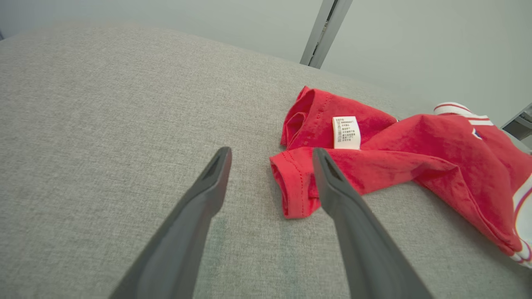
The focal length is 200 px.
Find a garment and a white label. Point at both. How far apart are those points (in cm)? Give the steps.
Garment: pixel (446, 150), depth ≈ 19.0 cm
White label: pixel (344, 123), depth ≈ 17.6 cm
Difference across the image ≈ 10.8 cm
Depth difference = 19.0 - 17.6 = 1.4 cm
Total distance = sqrt(difference across the image^2 + depth difference^2) = sqrt(10.8^2 + 1.4^2) = 10.9 cm
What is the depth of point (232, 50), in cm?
34.6
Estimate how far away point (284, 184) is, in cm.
14.8
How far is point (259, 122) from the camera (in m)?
0.218
